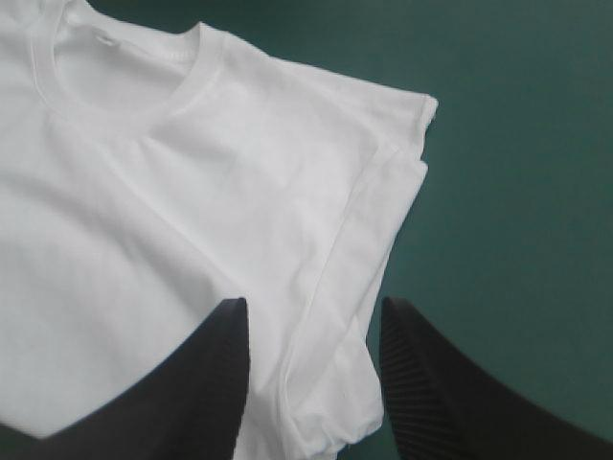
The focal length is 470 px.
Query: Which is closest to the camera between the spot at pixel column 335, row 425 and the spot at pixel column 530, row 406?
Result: the spot at pixel column 530, row 406
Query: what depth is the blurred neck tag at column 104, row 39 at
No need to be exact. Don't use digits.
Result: sixteen inches
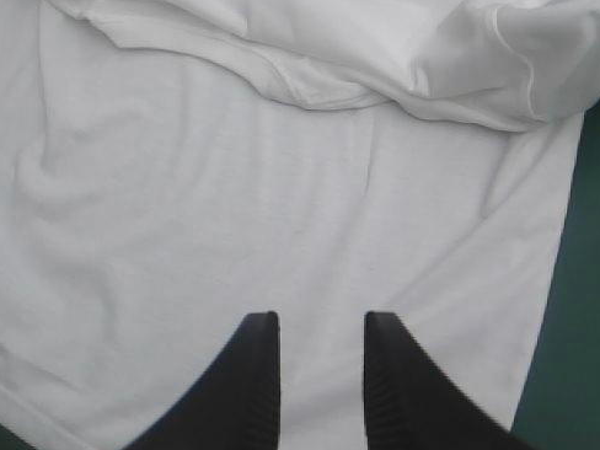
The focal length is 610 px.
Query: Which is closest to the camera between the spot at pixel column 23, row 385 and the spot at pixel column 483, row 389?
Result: the spot at pixel column 483, row 389
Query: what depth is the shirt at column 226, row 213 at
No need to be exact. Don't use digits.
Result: sixteen inches
